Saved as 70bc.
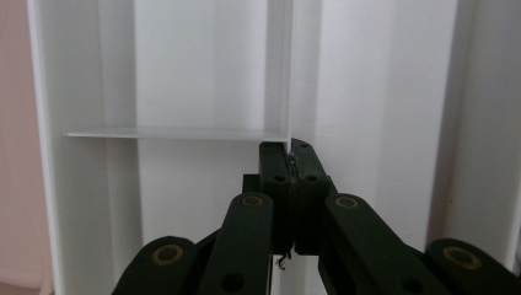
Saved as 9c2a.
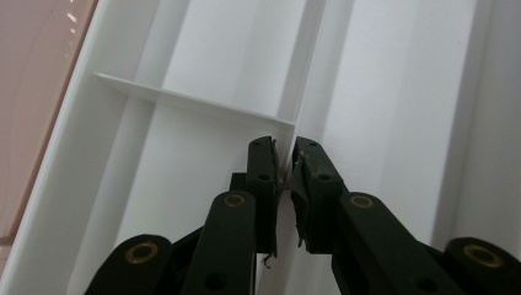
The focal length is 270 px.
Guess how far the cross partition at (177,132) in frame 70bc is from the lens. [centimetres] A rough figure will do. 11 cm.
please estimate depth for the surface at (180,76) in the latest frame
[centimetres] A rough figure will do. Estimated at 12 cm.
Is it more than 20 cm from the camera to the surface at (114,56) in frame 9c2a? No
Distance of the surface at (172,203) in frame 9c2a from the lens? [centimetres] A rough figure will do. It's 11 cm away.
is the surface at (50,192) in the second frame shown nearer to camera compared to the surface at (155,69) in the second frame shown Yes
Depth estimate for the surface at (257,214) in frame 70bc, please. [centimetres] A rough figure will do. Roughly 6 cm.
